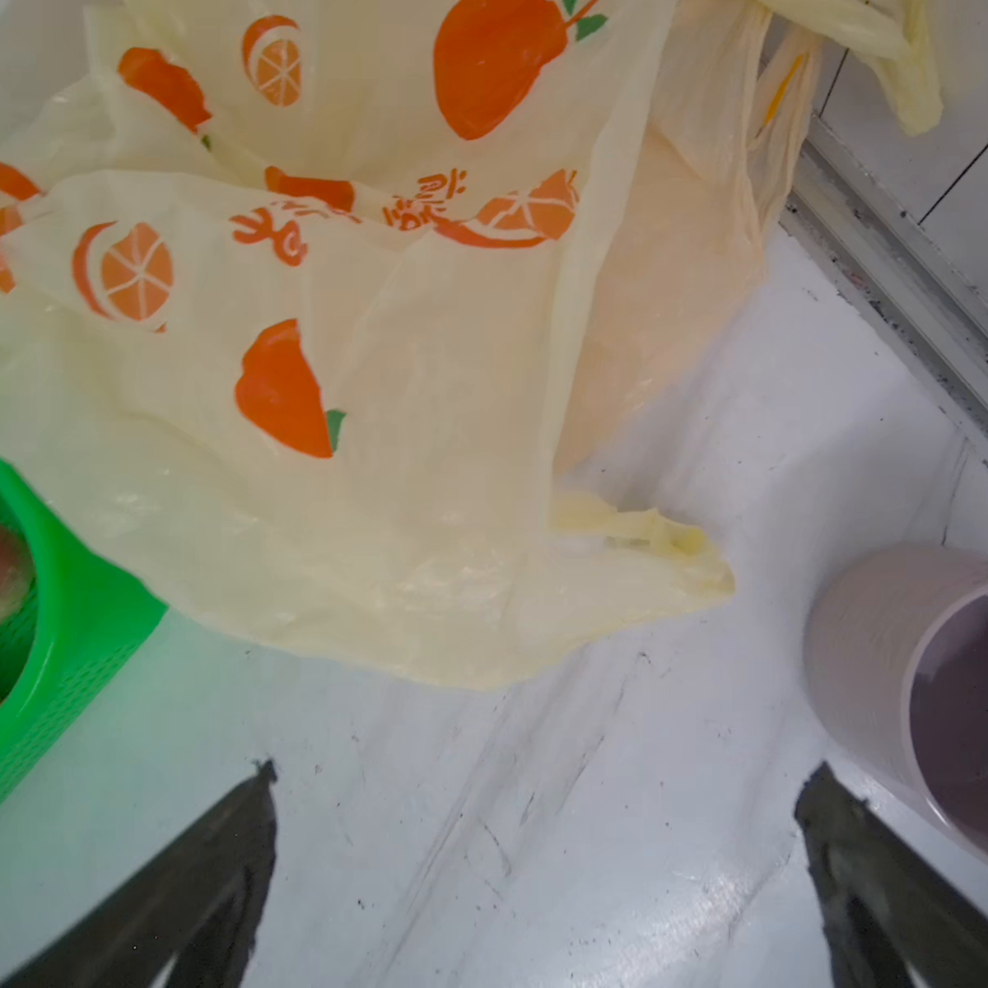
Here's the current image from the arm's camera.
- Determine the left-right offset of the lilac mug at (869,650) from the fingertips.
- Right 11.6 cm
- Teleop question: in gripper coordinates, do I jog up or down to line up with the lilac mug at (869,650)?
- Down
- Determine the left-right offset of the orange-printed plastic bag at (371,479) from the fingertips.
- Left 5.5 cm
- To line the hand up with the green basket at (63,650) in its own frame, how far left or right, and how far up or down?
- Left 21.1 cm, then down 7.7 cm
